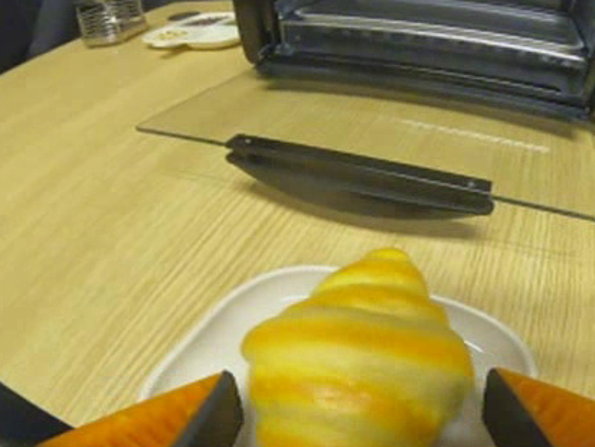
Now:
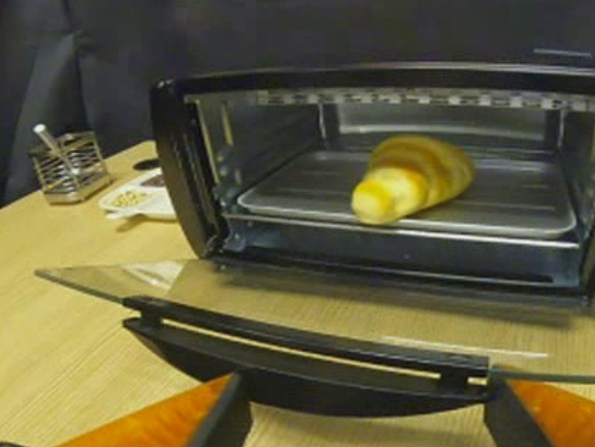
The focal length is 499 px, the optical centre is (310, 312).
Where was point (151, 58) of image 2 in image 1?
out of view
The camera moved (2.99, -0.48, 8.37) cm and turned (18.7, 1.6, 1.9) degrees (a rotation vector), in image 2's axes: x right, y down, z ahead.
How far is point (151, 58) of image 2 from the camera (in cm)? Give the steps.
Same point in image 1: out of view, so can't triangulate
Depth: about 79.4 cm
